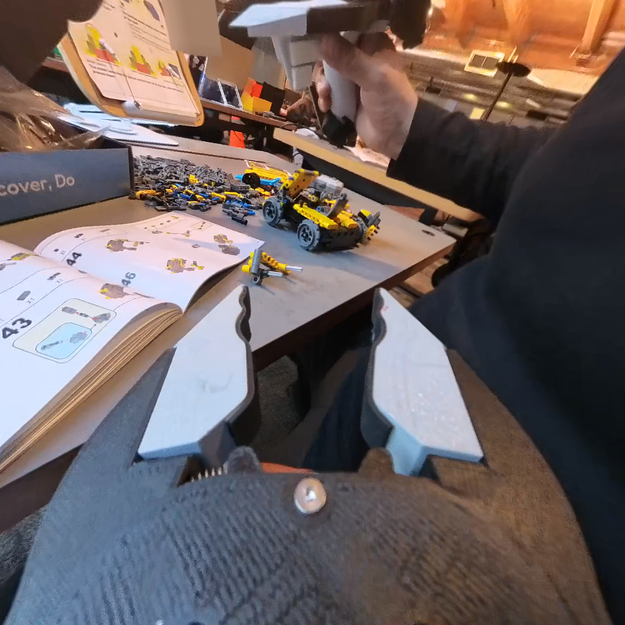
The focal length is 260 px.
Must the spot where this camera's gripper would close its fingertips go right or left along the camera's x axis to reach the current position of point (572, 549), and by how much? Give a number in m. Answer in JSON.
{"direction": "right", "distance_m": 0.046}

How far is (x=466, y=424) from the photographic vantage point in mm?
66

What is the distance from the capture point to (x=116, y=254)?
216mm

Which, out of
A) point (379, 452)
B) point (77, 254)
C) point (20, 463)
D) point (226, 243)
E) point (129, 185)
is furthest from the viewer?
point (129, 185)

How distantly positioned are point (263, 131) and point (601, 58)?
6.088 metres

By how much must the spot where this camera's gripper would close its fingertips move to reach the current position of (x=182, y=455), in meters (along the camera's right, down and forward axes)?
(-0.030, 0.048, -0.091)

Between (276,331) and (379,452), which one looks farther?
(276,331)

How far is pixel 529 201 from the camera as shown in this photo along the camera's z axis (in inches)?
6.63

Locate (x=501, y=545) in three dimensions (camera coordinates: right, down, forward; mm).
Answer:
(32, 39, 44)

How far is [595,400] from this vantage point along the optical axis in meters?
0.109

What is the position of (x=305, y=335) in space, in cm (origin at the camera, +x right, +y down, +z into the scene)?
(-0.7, 2.2, 24.8)

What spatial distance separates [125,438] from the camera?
6.3 centimetres

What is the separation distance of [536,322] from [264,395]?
904 mm

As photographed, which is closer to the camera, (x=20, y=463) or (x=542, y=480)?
(x=542, y=480)

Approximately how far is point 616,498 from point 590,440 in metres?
0.020

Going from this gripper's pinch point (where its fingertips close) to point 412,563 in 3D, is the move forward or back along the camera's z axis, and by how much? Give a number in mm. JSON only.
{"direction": "back", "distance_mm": 110}

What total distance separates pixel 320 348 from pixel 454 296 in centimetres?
33.7

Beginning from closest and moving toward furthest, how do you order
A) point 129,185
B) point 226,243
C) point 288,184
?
point 226,243, point 129,185, point 288,184

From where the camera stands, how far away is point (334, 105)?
12.08 inches

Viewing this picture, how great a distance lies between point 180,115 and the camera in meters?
0.575

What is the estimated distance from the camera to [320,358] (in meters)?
0.532

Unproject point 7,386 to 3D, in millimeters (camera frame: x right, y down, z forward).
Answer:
(-133, 32, 114)

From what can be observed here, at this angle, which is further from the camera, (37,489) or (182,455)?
(37,489)

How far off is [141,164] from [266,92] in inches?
179.81

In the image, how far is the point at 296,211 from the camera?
16.15 inches

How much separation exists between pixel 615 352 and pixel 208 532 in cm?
15.5

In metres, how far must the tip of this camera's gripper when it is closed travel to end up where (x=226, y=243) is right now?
0.202
